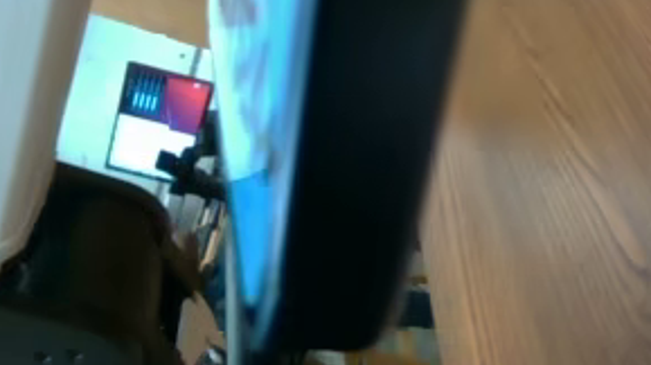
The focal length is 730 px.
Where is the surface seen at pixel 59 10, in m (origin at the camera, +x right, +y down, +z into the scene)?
(-0.084, -0.054, 0.221)

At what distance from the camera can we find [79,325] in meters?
0.290

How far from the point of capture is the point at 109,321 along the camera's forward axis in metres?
0.298

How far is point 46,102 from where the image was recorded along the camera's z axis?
24.3 cm

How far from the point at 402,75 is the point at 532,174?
0.617 m

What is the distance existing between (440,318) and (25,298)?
1.728 feet

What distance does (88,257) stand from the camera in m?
0.306

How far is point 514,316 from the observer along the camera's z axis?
0.607 meters

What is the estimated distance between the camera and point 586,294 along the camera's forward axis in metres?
0.523

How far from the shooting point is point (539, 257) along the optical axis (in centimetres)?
59.3

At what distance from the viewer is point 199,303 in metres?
0.374

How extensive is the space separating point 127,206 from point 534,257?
37.2cm

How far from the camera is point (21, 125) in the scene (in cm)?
24.3

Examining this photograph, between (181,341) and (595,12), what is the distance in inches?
16.92

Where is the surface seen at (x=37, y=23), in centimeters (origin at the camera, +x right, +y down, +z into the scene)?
(-9.1, -5.0, 22.0)

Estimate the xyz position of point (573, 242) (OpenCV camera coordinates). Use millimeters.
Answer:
(180, 43, 552)
